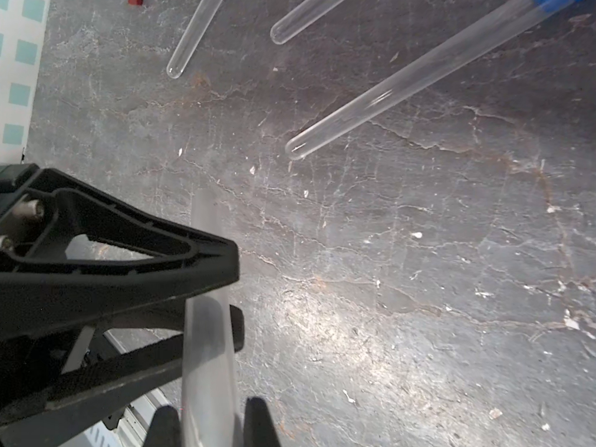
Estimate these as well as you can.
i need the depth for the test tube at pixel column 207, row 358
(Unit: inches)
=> About 3.9 inches
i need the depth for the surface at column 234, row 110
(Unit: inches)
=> About 12.0 inches
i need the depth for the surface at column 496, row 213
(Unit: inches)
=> About 9.0 inches
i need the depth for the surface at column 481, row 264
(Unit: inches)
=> About 9.1 inches
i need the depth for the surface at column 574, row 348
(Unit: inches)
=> About 8.5 inches
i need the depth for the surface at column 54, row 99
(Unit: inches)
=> About 17.5 inches
